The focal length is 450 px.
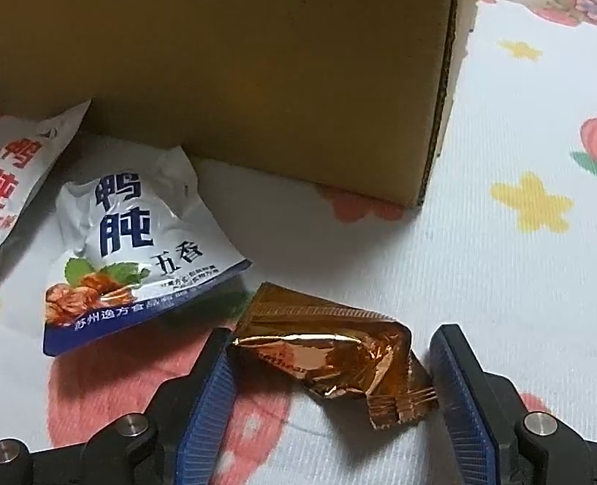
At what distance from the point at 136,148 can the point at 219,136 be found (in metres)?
0.049

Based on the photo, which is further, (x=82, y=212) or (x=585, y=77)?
(x=585, y=77)

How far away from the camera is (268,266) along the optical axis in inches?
5.76

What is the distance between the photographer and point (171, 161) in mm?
166

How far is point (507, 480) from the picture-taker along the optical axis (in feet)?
0.209

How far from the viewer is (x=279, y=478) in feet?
0.348

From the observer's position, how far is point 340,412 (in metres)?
0.115

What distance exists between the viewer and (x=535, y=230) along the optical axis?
0.478 ft

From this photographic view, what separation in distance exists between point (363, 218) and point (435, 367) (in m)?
0.062

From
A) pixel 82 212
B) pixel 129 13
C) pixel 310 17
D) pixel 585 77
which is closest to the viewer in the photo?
pixel 310 17

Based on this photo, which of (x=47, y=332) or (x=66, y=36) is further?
(x=66, y=36)

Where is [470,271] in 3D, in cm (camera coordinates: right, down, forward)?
(5.6, 1.0, 13.8)

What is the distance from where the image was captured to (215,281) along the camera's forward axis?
130 millimetres

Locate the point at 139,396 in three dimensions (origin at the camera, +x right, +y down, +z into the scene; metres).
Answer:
(-0.047, 0.045, 0.122)

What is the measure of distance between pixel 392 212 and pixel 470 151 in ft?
0.158

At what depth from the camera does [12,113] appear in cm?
21.7

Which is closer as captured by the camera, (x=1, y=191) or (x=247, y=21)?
(x=247, y=21)

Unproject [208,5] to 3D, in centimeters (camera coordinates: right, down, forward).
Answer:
(-2.7, -6.8, 11.5)

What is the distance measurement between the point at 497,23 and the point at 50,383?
11.77 inches

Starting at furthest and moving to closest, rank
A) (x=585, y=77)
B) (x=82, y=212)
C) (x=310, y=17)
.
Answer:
(x=585, y=77)
(x=82, y=212)
(x=310, y=17)

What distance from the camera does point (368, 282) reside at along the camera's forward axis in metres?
0.140

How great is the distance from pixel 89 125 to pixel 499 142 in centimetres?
18.6
